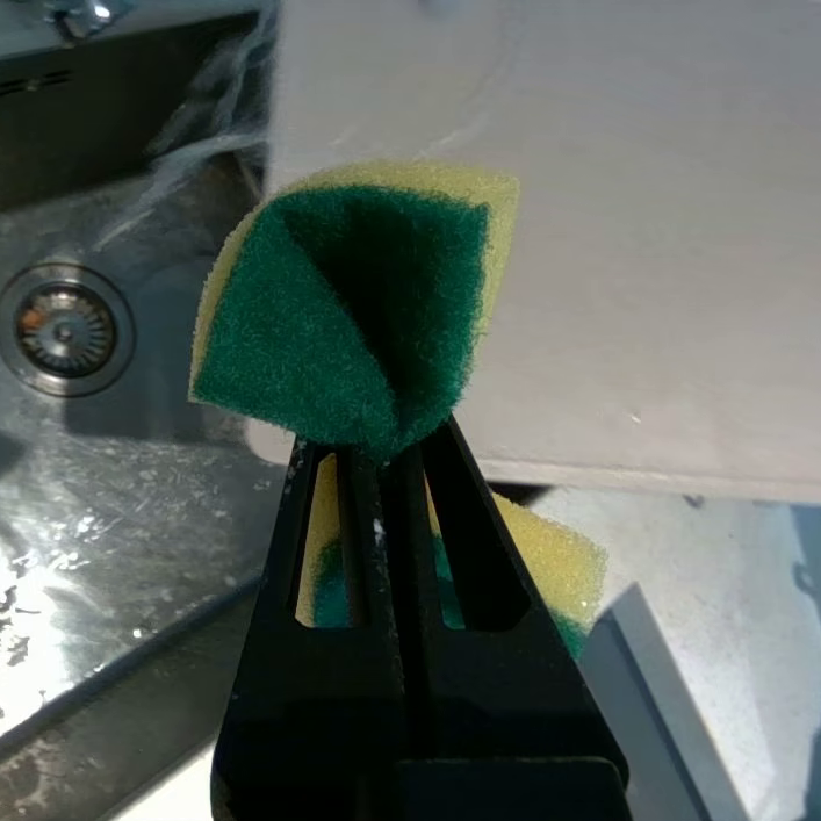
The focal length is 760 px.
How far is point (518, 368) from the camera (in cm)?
32.0
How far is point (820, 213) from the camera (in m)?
0.346
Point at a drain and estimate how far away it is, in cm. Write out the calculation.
Pixel: (60, 317)
Edges: (63, 264), (63, 395)
Apparent size = 395 - 264 = 131 px
Physical size ~ 11.9 cm
Distance from the camera = focal length * physical size / apparent size = 760 * 11.9 / 131 = 69.0 cm
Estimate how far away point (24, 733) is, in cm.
55.8
